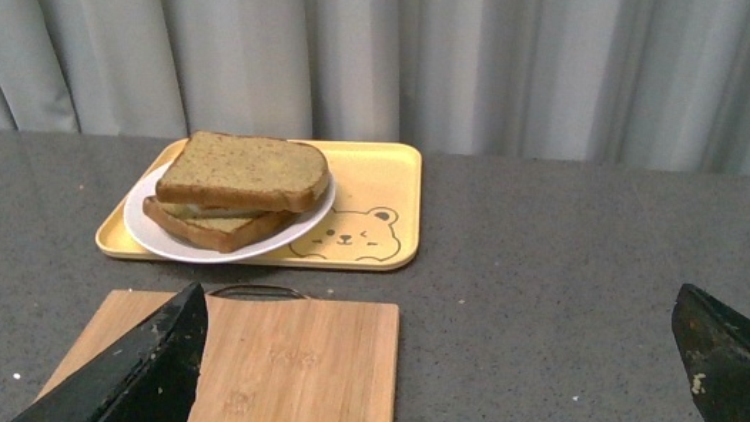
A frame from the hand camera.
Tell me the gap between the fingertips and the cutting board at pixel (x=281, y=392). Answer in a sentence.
Measured at the fingertips, my distance to the cutting board at pixel (x=281, y=392) is 31.3 cm.

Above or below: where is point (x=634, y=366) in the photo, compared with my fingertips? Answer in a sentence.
In the photo, point (x=634, y=366) is below the fingertips.

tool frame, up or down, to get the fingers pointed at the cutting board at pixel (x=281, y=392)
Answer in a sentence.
In the gripper frame, the vertical direction toward the cutting board at pixel (x=281, y=392) is down.

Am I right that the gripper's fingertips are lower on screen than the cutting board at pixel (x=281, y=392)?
No.

